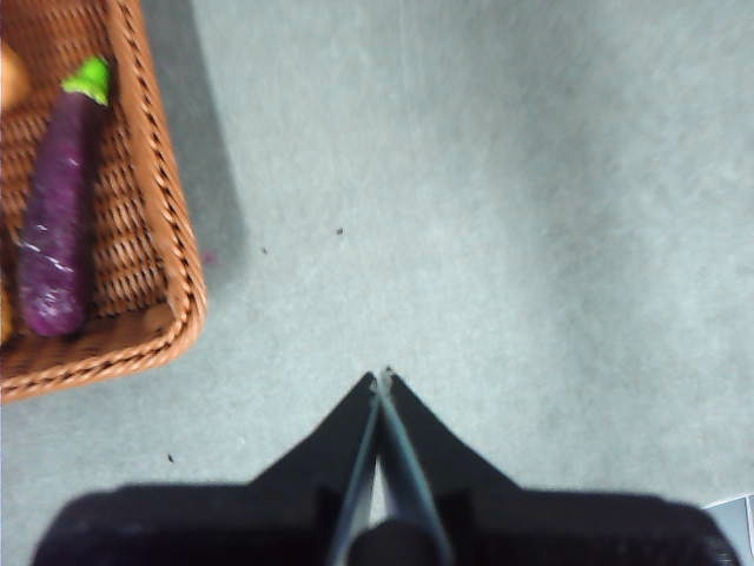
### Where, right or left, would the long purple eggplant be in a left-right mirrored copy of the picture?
right

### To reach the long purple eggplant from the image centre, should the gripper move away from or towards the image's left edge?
towards

